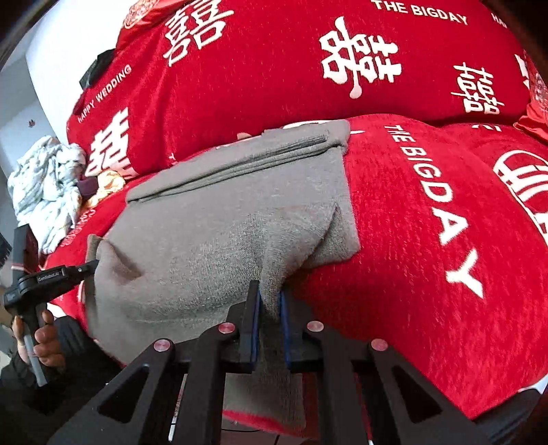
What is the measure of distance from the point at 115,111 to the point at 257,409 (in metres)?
0.952

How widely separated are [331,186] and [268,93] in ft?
1.176

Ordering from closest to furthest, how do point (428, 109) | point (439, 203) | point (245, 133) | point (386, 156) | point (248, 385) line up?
point (248, 385)
point (439, 203)
point (386, 156)
point (428, 109)
point (245, 133)

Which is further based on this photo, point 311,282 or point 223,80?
point 223,80

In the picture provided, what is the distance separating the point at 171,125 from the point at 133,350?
58.7cm

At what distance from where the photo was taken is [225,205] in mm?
228

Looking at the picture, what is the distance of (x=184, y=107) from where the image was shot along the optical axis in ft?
1.542

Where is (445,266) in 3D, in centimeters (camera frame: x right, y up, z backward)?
(12.4, -2.3, -10.8)

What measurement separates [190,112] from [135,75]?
338 mm

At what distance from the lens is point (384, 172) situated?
191 millimetres

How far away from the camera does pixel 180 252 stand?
0.197 meters

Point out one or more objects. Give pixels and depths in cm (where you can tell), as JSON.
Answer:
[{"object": "cover", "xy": [428, 308], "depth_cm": 10.0}, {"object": "pale crumpled garment", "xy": [45, 192]}, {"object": "cloth", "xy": [212, 240], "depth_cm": 18.7}]

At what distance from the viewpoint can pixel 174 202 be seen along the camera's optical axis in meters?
0.285

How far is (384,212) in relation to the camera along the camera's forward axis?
0.506ft

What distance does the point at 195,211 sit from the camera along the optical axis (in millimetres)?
243

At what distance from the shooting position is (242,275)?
14.5 centimetres

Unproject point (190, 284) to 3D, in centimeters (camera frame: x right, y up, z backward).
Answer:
(-6.1, -4.0, -15.5)

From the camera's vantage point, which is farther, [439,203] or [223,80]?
[223,80]
